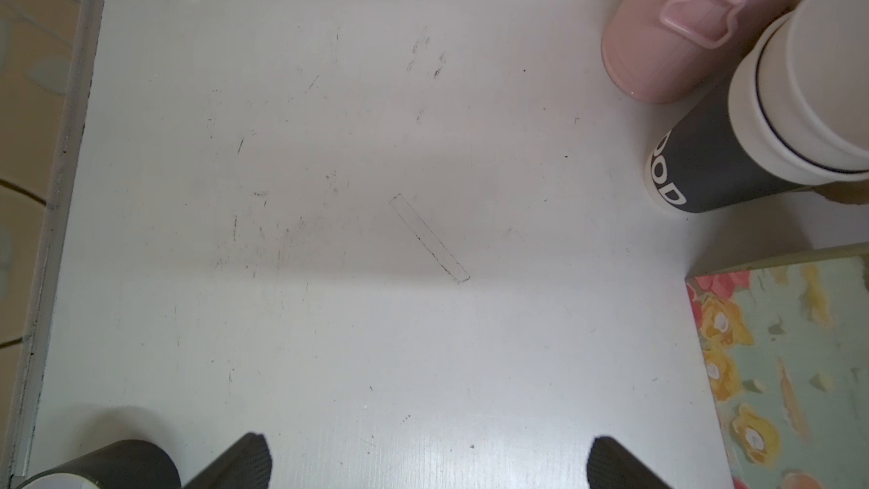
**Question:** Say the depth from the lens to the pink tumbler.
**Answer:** 21.3 cm, roughly.

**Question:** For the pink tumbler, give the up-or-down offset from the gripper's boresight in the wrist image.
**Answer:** Approximately 12.6 cm up.

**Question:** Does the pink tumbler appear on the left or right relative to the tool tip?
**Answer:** Right, no doubt.

